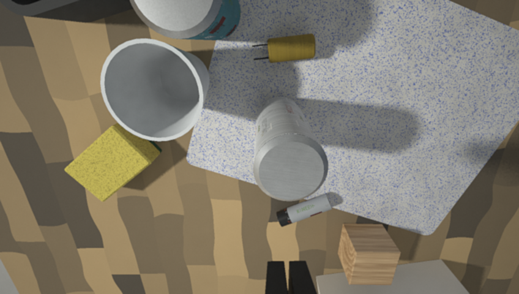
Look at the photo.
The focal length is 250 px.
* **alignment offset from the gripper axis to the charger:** 19 mm right, 95 mm up
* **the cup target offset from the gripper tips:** 121 mm left, 56 mm up, 191 mm forward
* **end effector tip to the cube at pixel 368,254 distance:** 245 mm
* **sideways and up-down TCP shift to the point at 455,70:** 203 mm right, 73 mm up
